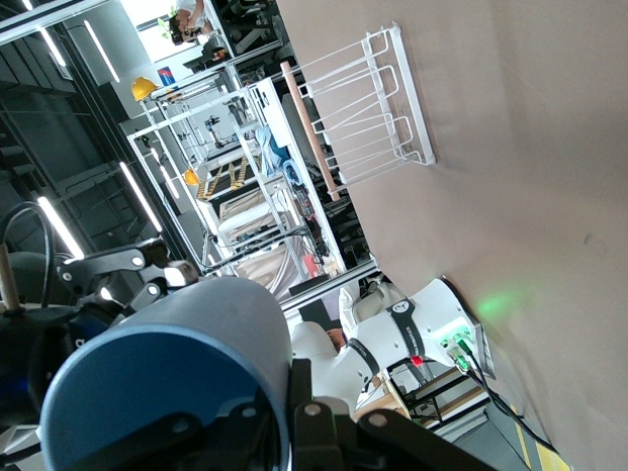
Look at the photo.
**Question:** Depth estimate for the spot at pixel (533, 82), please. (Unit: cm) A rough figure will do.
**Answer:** 40

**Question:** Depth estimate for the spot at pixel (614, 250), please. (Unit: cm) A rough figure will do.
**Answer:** 39

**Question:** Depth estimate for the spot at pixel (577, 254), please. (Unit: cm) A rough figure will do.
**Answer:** 45

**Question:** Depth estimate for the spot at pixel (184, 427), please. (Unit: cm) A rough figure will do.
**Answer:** 11

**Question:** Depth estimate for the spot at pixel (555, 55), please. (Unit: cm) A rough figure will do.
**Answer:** 36

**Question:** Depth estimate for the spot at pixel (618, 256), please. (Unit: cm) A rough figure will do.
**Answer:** 39

